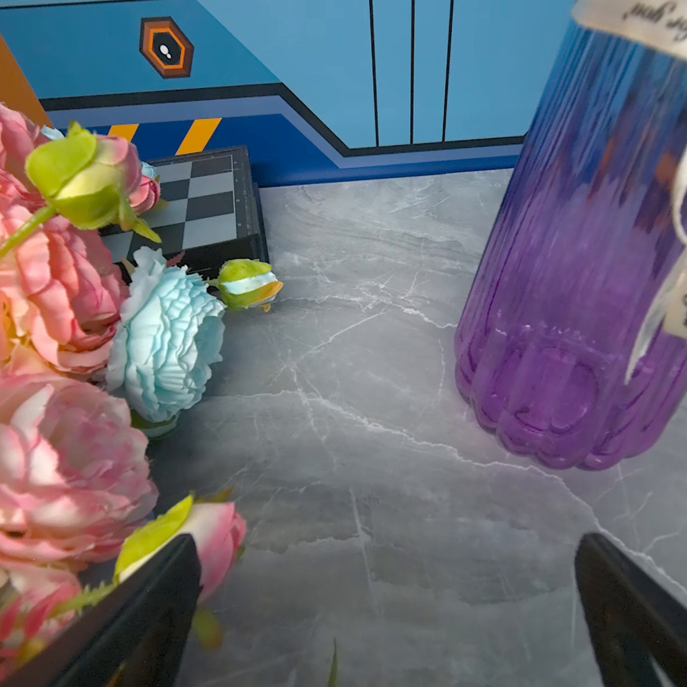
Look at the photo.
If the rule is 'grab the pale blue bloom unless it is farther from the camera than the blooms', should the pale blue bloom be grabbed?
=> no
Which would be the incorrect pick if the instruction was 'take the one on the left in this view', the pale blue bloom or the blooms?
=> the pale blue bloom
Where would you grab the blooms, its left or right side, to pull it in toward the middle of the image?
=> right
